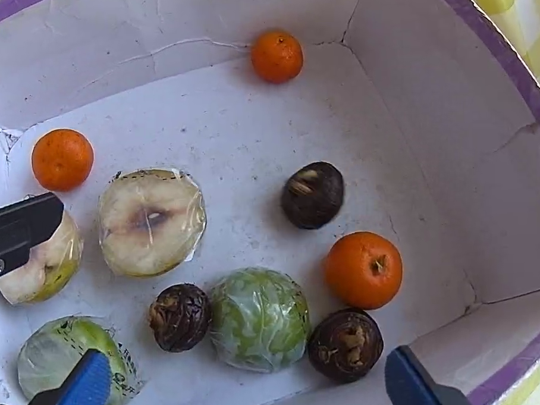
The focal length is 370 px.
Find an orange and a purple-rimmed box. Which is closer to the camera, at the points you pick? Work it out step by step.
Orange: at (364, 263), depth ≈ 18.8 cm
Purple-rimmed box: at (453, 153), depth ≈ 20.8 cm
Comparison: 18.8 < 20.8
Closer: orange
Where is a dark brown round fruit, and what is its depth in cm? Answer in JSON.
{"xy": [344, 347], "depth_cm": 18.6}
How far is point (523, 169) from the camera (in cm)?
15.9
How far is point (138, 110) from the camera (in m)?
0.243
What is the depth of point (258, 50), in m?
0.233
